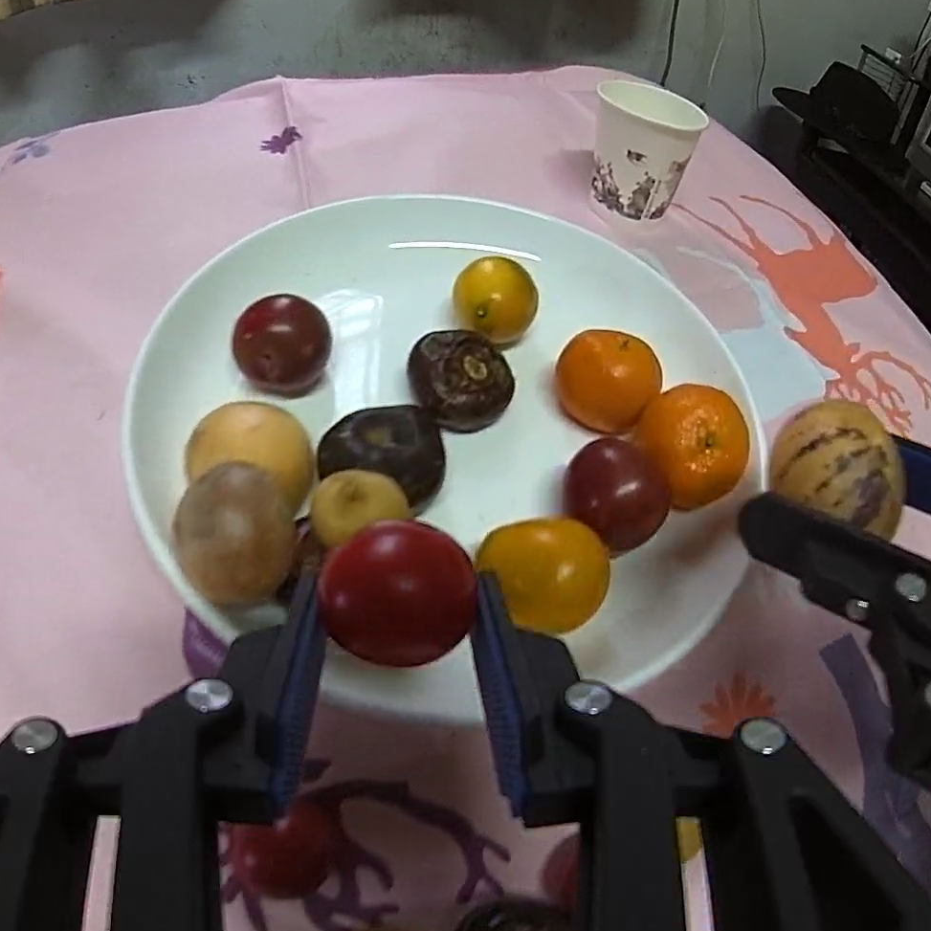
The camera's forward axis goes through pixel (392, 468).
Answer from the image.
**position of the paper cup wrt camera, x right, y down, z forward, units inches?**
(5.6, -6.9, 11.0)

